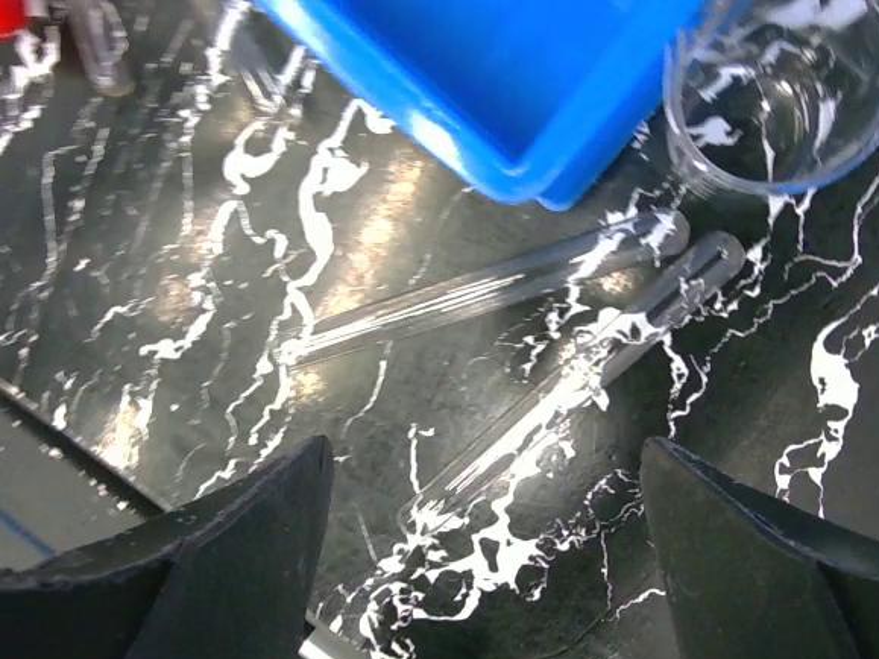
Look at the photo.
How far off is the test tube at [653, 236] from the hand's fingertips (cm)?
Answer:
About 12.6 centimeters
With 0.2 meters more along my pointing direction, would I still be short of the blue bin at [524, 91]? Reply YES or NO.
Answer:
NO
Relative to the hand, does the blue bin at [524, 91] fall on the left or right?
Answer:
Right
